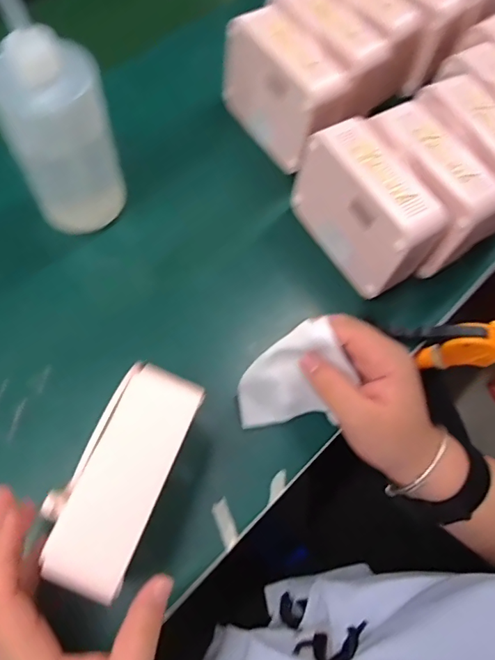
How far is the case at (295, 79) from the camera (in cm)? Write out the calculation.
Endpoints: (232, 19), (337, 122)
Actual size: about 14.3 cm
Size in pixels = sqrt((337 - 232)^2 + (122 - 19)^2) = 147 px
Focal length: about 480 px
Depth = focal length * actual size / size in pixels = 480 * 14.3 / 147 = 46.7 cm
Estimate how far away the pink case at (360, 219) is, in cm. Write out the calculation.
Endpoints: (310, 137), (419, 265)
Actual size: about 14.6 cm
Size in pixels = sqrt((419 - 310)^2 + (265 - 137)^2) = 168 px
Depth = focal length * actual size / size in pixels = 480 * 14.6 / 168 = 41.7 cm
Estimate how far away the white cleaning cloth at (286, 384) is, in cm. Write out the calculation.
Endpoints: (238, 383), (359, 382)
Actual size: about 9.1 cm
Size in pixels = sqrt((359 - 238)^2 + (383 - 382)^2) = 121 px
Depth = focal length * actual size / size in pixels = 480 * 9.1 / 121 = 36.1 cm
